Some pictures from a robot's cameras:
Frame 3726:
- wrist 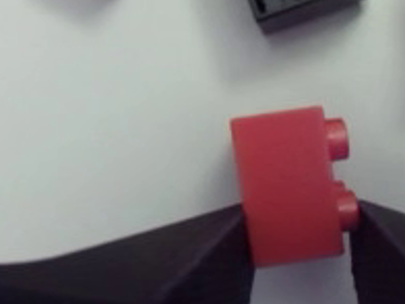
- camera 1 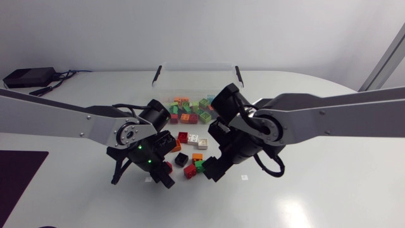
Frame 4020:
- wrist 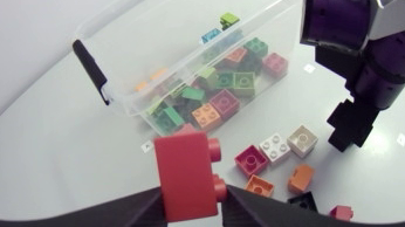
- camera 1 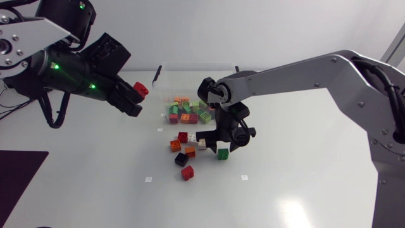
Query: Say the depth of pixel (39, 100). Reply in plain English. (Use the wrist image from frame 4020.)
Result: About 52.8cm from the camera.
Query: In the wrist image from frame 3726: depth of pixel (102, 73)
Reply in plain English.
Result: Close to 13.6cm.
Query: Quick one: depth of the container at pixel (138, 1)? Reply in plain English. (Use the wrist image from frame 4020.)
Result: The container at pixel (138, 1) sits about 34.6cm away.
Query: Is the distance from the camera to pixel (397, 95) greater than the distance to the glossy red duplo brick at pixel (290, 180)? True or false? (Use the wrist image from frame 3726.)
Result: true
